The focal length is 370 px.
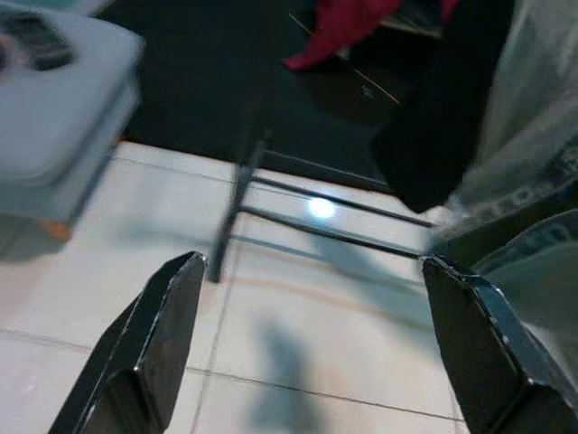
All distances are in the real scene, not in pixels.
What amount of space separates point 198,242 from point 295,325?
1.015 ft

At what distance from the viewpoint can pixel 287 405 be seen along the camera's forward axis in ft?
2.406

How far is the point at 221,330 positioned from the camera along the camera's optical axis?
0.789 metres

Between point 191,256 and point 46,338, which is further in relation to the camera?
point 46,338

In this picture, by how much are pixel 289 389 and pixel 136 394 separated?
0.754 meters

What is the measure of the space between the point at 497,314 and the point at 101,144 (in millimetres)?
900

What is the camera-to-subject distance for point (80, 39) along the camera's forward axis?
81.8cm

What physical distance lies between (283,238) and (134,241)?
0.363 meters

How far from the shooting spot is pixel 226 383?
734mm

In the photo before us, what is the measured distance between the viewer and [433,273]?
0.105 meters

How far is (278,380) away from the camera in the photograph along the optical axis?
755mm

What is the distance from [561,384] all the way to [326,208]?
3.236 feet

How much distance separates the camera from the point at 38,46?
0.733 meters

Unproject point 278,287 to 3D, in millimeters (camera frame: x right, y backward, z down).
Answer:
(-29, -868, 167)

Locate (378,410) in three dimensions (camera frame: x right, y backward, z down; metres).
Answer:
(0.188, -0.778, 0.415)

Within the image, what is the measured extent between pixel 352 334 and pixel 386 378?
0.391ft

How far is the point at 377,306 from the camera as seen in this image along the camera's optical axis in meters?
0.885

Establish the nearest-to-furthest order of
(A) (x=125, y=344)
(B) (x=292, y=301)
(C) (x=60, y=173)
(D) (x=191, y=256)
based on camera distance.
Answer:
(A) (x=125, y=344)
(D) (x=191, y=256)
(C) (x=60, y=173)
(B) (x=292, y=301)

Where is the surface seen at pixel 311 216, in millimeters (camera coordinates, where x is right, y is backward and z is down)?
(56, -1017, 1)

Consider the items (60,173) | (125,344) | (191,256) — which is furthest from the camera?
(60,173)

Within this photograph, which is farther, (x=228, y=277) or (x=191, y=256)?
(x=228, y=277)

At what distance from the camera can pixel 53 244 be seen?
84.5cm
